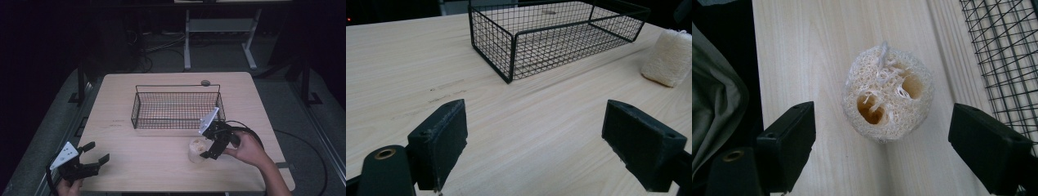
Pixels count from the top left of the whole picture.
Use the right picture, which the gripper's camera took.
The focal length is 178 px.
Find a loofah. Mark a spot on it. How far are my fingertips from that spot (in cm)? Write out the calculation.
Where the fingertips would meet: at (878, 108), depth ≈ 11.2 cm
Loofah: at (887, 101), depth ≈ 11.5 cm
Ahead = object depth − fingertip depth = 11.5 − 11.2 = 0.3 cm
Right of the fingertips ≈ 0.6 cm
Down from the fingertips ≈ -0.4 cm
Total distance = √(ahead² + right² + down²) = √(0.3² + 0.6² + (-0.4)²) = 0.8 cm
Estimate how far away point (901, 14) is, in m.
0.21
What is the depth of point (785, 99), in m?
0.20
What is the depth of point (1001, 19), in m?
0.20
